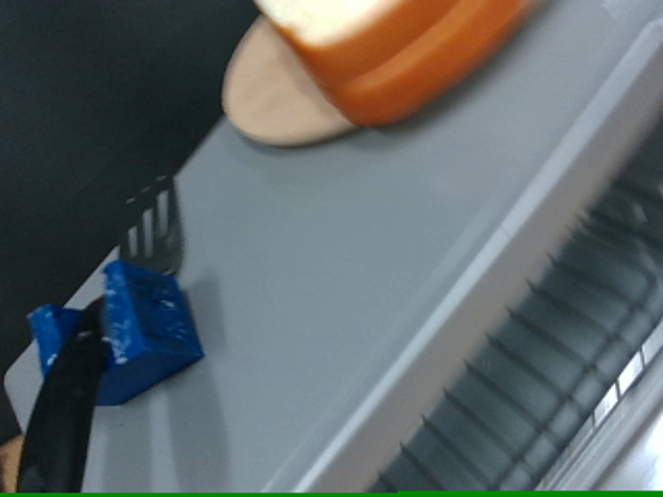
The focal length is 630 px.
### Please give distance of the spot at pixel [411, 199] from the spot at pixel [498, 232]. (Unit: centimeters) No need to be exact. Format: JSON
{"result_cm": 4}

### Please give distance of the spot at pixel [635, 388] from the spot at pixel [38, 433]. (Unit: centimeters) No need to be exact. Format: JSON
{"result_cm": 28}

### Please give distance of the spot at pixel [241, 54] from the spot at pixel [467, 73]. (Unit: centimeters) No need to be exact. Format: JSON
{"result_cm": 14}

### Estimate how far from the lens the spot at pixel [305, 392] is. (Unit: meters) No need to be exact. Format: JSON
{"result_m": 0.24}

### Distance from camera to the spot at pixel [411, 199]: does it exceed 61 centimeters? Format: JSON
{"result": false}

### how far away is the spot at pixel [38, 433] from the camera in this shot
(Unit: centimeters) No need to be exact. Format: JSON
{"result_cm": 21}

